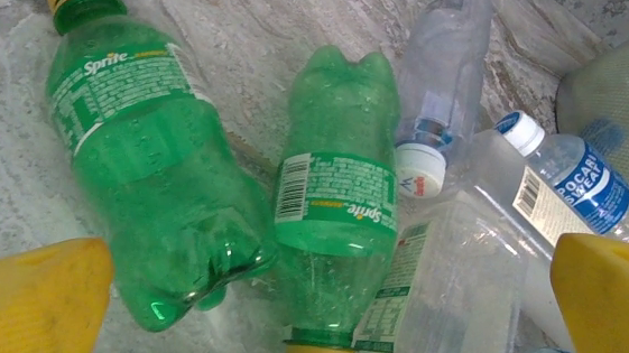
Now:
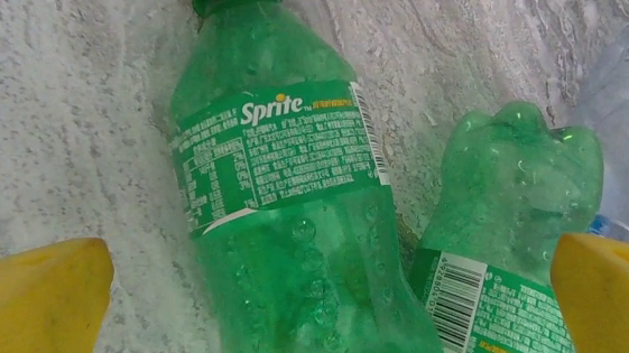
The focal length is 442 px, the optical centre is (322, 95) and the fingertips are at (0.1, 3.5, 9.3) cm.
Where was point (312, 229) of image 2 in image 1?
[142, 125]
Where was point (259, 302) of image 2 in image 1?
[117, 182]
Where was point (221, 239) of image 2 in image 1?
[85, 150]
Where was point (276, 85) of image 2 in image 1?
[107, 49]
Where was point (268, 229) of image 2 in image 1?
[113, 132]
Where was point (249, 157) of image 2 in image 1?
[93, 93]
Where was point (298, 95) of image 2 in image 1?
[124, 51]
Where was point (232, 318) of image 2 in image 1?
[101, 198]
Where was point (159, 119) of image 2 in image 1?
[47, 116]
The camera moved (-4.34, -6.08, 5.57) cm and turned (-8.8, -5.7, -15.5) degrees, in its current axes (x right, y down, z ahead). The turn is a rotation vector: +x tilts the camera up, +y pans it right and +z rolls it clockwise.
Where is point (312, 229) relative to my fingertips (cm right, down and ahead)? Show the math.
Match in image 1: (142, 125)
Lens distortion: small
With the camera's turn undone = (142, 125) rotated by (8.8, 5.7, 15.5) degrees = (197, 16)
Disparity in y = 16 − 229 = -213 px
Pixels from centre = 16 − 95 = -79 px
Depth = (focal length × move down − pixels from centre × move ahead) ÷ disparity = (442 × (-6.08) − (-79) × 5.57) ÷ (-213) = (-2687.36 − (-440.03)) ÷ (-213) = -2247.33 ÷ (-213) = 10.6 cm
Right of the camera = (x − centre x) × depth ÷ focal length = (312 − 322) × 10.6 ÷ 442 = -0.2 cm
Down from the camera = (y − centre y) × depth ÷ focal length = (229 − 95) × 10.6 ÷ 442 = 3.2 cm
Offset = (right, down, depth) − fingertips = (-0.2, 3.2, 10.6) − (0.1, 3.5, 9.3) = (-0.3, -0.3, 1.3) cm
Between the fingers? maybe
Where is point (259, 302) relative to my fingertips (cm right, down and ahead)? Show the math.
Match in image 1: (117, 182)
Lens distortion: small
With the camera's turn undone = (117, 182) rotated by (8.8, 5.7, 15.5) degrees = (163, 63)
Disparity in y = 63 − 302 = -239 px
Pixels from centre = 63 − 95 = -32 px
Depth = (focal length × move down − pixels from centre × move ahead) ÷ disparity = (442 × (-6.08) − (-32) × 5.57) ÷ (-239) = (-2687.36 − (-178.24)) ÷ (-239) = -2509.12 ÷ (-239) = 10.5 cm
Right of the camera = (x − centre x) × depth ÷ focal length = (259 − 322) × 10.5 ÷ 442 = -1.5 cm
Down from the camera = (y − centre y) × depth ÷ focal length = (302 − 95) × 10.5 ÷ 442 = 4.9 cm
Offset = (right, down, depth) − fingertips = (-1.5, 4.9, 10.5) − (0.1, 3.5, 9.3) = (-1.6, 1.4, 1.2) cm
Between the fingers? no
